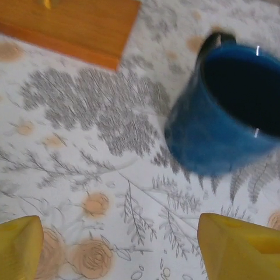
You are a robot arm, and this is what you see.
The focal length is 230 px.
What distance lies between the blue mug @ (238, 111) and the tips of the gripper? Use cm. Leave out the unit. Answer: 16.3
